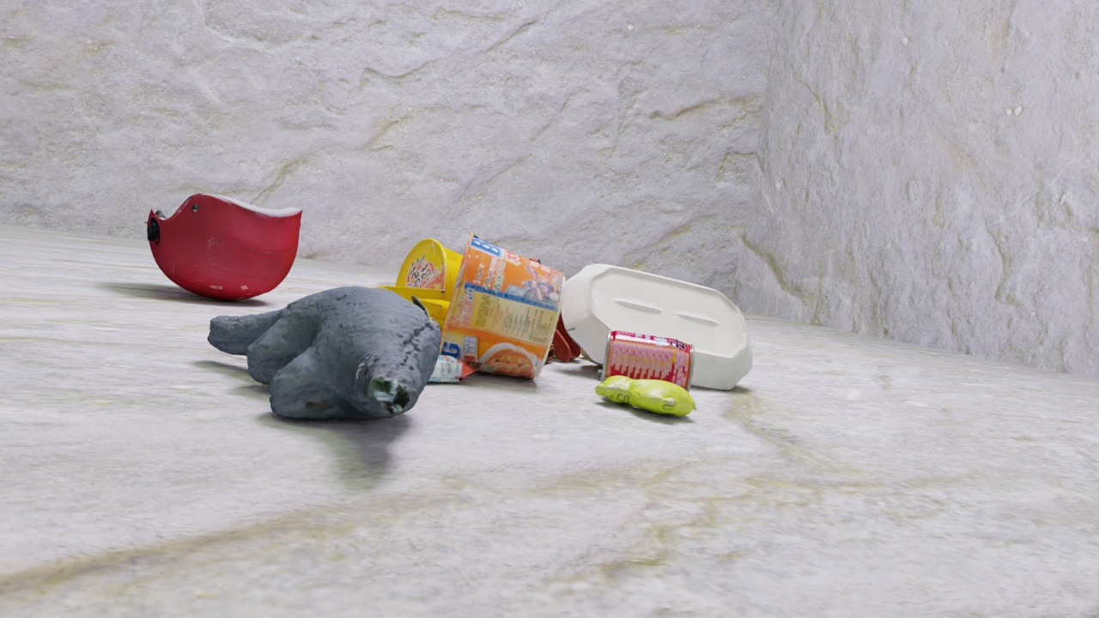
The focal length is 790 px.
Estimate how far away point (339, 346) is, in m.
0.562
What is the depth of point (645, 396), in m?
0.757
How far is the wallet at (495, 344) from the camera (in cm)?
98.2
